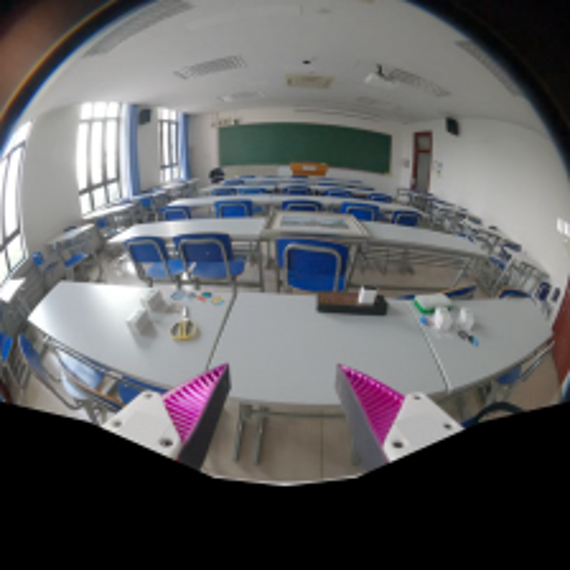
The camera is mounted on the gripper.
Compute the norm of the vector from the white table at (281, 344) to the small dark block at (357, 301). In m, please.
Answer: roughly 0.28 m
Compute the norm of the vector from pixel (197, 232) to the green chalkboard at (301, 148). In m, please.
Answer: roughly 6.23 m
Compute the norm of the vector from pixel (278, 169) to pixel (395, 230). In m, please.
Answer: roughly 5.90 m
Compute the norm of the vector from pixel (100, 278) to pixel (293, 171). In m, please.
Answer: roughly 4.97 m
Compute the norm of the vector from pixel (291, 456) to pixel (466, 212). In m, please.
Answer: roughly 5.12 m
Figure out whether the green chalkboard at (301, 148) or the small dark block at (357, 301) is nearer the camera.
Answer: the small dark block
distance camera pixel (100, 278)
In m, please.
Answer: roughly 2.26 m
